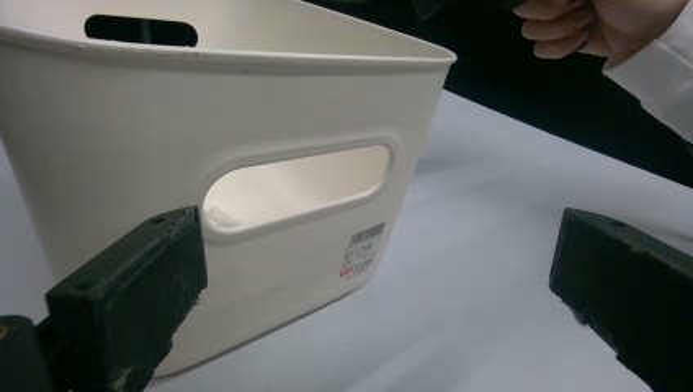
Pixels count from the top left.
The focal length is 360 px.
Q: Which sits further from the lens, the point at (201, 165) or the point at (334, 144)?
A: I think the point at (334, 144).
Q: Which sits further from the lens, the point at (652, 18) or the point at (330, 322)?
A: I think the point at (652, 18).
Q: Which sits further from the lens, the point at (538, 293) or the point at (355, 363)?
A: I think the point at (538, 293).
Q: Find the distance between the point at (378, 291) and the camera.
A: 0.243m.
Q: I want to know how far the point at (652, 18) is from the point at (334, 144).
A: About 0.302m, straight-line.
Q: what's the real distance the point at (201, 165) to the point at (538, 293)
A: About 0.262m.
